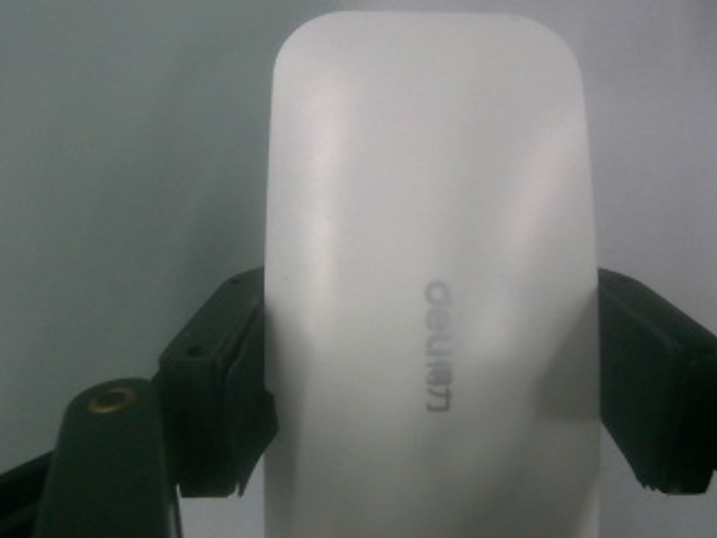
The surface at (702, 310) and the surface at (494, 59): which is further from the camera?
the surface at (702, 310)
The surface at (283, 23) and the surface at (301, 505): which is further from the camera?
the surface at (283, 23)
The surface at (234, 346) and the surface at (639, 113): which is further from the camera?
the surface at (639, 113)
